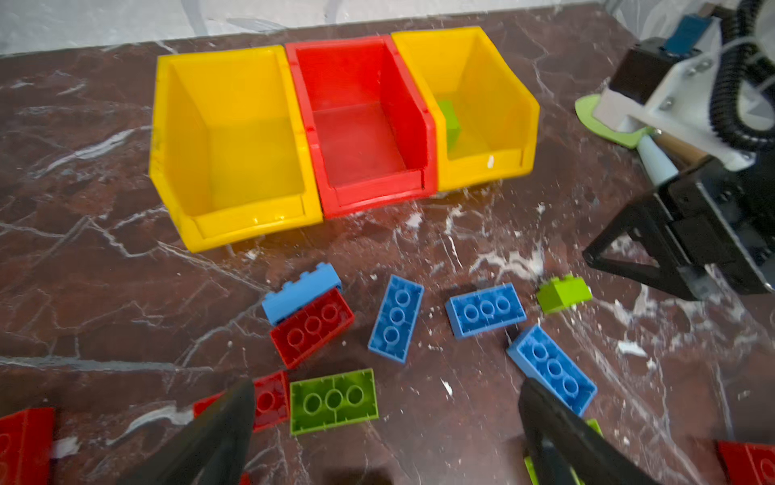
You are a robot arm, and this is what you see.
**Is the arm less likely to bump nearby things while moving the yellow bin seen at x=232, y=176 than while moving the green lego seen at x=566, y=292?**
No

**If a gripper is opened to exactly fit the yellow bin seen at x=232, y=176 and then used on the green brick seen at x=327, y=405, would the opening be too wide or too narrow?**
Too wide

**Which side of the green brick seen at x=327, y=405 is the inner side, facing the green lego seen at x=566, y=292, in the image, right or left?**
Right

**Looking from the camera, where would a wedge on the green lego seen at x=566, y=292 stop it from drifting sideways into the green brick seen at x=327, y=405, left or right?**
Left

